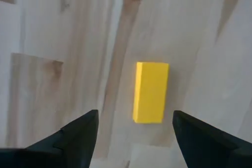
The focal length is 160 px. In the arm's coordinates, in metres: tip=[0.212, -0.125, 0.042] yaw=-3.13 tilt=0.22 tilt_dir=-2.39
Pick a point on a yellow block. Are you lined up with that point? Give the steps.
Yellow block: pixel (151, 91)
Going straight down, the gripper lands at: (124, 97)
Gap right in the picture ~ 0.024 m
Gap up in the picture ~ 0.008 m
Picture right, in the arm's axes = (cos(yaw), sin(yaw)) = (cos(-3.13), sin(-3.13)) = (-1.000, -0.012)
Picture up, in the arm's axes = (-sin(yaw), cos(yaw)) = (0.012, -1.000)
Move = gap right * picture right + gap up * picture up = 0.024 * (-1.000, -0.012) + 0.008 * (0.012, -1.000) = (-0.024, -0.008) m
New position = tip + move = (0.212, -0.125) + (-0.024, -0.008) = (0.188, -0.133) m
Distance to move = sqrt((-0.024)**2 + (-0.008)**2) = 0.025 m
Lined up (within 0.02 m)? 0.025 >= 0.02, so no
